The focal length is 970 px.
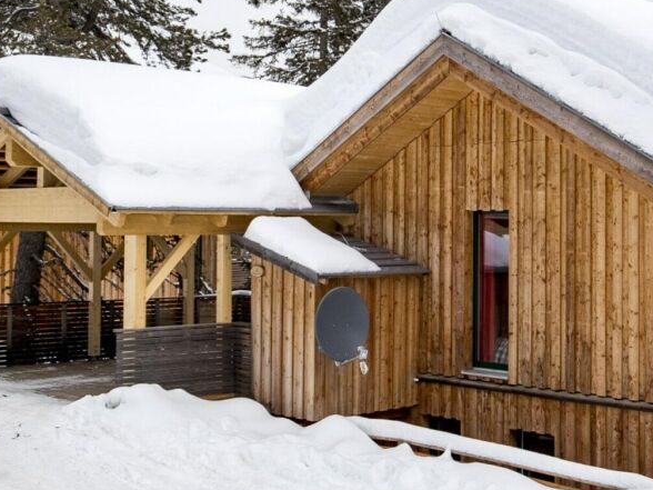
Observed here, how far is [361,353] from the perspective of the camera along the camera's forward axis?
12449 millimetres

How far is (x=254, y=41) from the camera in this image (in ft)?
99.4

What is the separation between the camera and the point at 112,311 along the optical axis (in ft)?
68.6

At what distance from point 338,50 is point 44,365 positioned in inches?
560

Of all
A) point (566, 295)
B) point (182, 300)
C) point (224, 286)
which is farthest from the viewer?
point (182, 300)

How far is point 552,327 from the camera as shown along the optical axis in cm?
1179

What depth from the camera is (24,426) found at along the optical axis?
12.5 meters

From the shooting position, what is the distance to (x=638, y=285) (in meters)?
10.9

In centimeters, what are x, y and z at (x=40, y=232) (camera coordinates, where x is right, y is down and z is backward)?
(-639, -26, -2307)

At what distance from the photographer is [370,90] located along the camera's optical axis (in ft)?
42.6

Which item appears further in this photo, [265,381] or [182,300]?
[182,300]

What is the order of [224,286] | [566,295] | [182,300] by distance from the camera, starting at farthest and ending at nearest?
[182,300]
[224,286]
[566,295]

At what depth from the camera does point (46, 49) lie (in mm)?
22145

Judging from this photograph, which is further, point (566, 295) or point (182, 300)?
point (182, 300)

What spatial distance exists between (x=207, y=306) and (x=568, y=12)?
41.3 ft

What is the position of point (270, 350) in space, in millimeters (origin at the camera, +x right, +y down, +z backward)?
(-724, 1403, -13067)

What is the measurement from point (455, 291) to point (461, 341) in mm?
679

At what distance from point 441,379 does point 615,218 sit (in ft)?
11.2

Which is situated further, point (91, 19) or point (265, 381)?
point (91, 19)

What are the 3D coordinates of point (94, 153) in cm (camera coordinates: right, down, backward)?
(-301, -119, -1339)

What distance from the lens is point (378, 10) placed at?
29221mm

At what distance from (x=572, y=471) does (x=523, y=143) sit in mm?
4686

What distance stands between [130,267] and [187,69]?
512 inches
